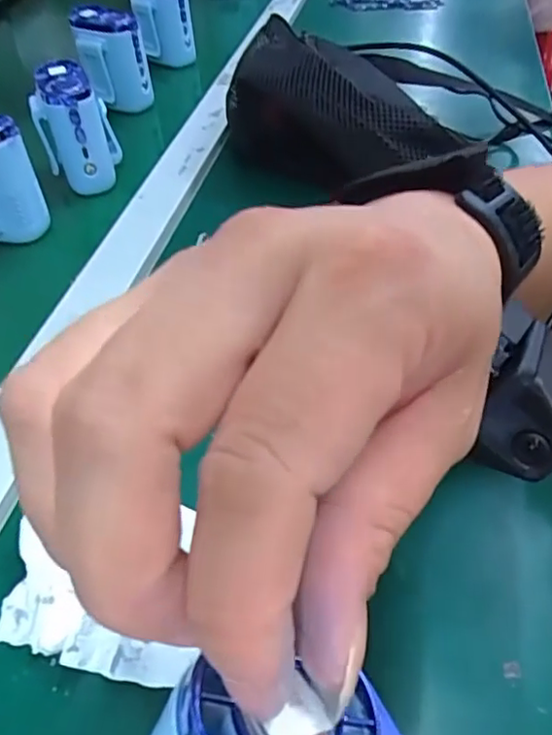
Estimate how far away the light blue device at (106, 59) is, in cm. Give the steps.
Edges: (97, 5), (126, 113)
Real span ~ 10.9 cm
Span in pixels = sqrt((126 - 97)**2 + (113 - 5)**2) = 112 px
Focal length ~ 600 px
Depth = focal length * real span / span in pixels = 600 * 10.9 / 112 = 58.4 cm
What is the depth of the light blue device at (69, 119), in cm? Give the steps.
Edges: (50, 61), (99, 194)
Real span ~ 11.4 cm
Span in pixels = sqrt((99 - 50)**2 + (194 - 61)**2) = 142 px
Depth = focal length * real span / span in pixels = 600 * 11.4 / 142 = 48.2 cm
